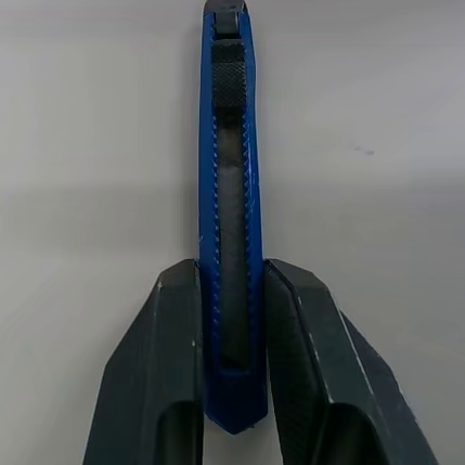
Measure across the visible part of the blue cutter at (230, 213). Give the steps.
Real span ≈ 1.4 cm
Edges: (198, 215), (260, 213)
Span in the image = sqrt((260 - 198)^2 + (215 - 213)^2) = 62 px
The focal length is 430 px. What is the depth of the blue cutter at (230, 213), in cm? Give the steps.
Depth = focal length * real span / span in the image = 430 * 1.4 / 62 = 9.7 cm
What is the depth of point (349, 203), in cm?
10.4
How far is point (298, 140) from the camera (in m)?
0.11
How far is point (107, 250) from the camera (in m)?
0.10
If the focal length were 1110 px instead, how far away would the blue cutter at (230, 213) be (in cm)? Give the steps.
Depth = focal length * real span / span in the image = 1110 * 1.4 / 62 = 25.1 cm
